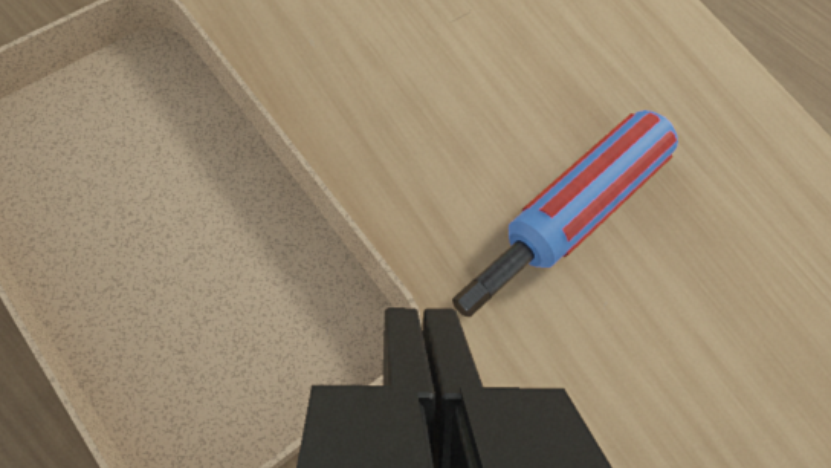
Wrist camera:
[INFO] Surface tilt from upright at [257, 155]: 90 degrees
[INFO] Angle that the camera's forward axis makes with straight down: 23 degrees
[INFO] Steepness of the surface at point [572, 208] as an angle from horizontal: 8 degrees
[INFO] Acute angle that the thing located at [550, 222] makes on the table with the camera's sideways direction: 43 degrees
